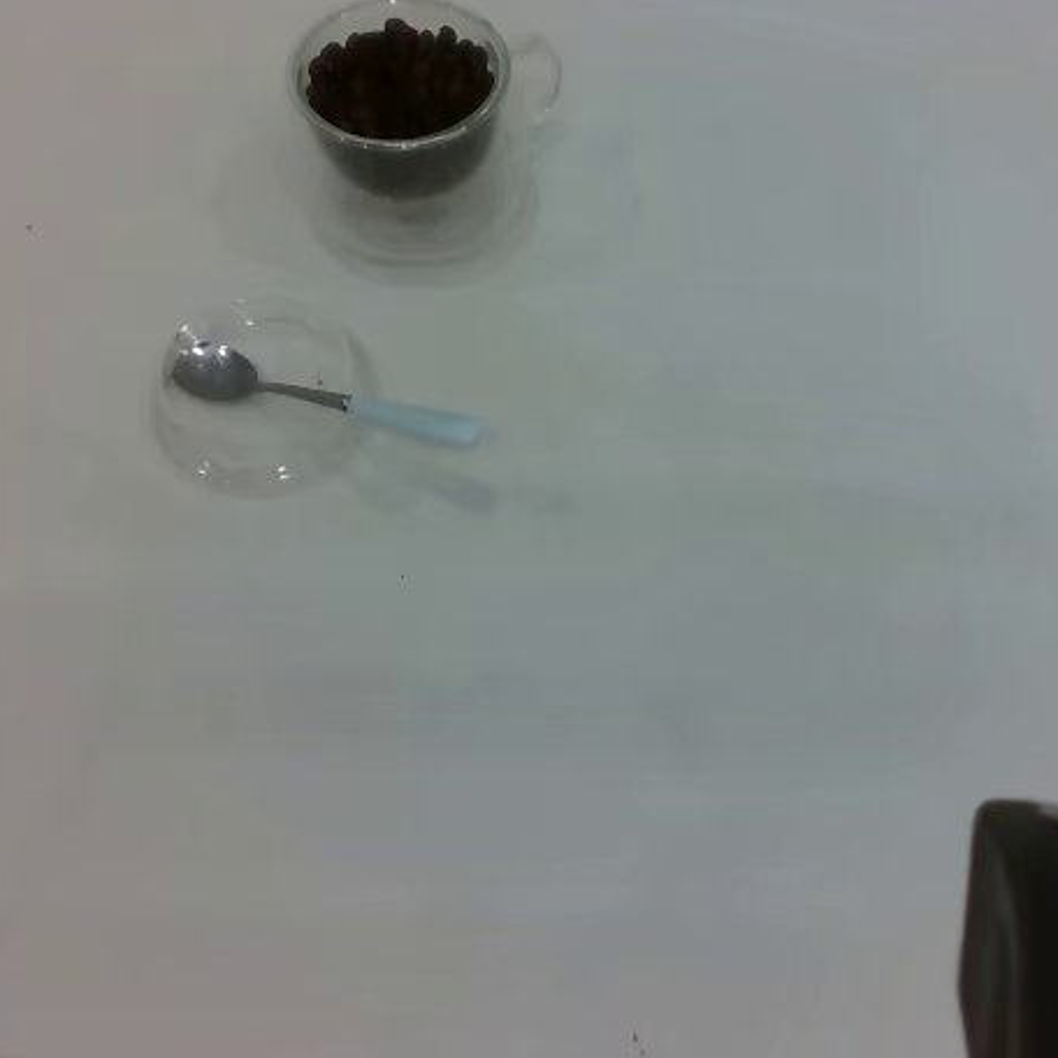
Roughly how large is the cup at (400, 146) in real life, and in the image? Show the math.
Physical size: about 10.7 cm
Opposite edges: (367, 251), (447, 4)
Size in pixels = sqrt((447 - 367)^2 + (251 - 4)^2) = 260 px
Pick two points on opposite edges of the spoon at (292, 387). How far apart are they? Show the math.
Physical size: about 12.8 cm
Opposite edges: (173, 364), (484, 426)
Size in pixels = sqrt((484 - 173)^2 + (426 - 364)^2) = 317 px
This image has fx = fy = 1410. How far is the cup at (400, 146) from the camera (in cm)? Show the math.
Depth = focal length * physical size / size in pixels = 1410 * 10.7 / 260 = 58.0 cm
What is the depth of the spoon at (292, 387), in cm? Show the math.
Depth = focal length * physical size / size in pixels = 1410 * 12.8 / 317 = 56.9 cm
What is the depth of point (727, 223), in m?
0.622
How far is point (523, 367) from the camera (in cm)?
57.9
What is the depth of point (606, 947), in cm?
45.7
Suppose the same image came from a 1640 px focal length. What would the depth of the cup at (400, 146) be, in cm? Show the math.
Depth = focal length * physical size / size in pixels = 1640 * 10.7 / 260 = 67.5 cm
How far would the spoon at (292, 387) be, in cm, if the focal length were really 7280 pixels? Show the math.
Depth = focal length * physical size / size in pixels = 7280 * 12.8 / 317 = 294.0 cm
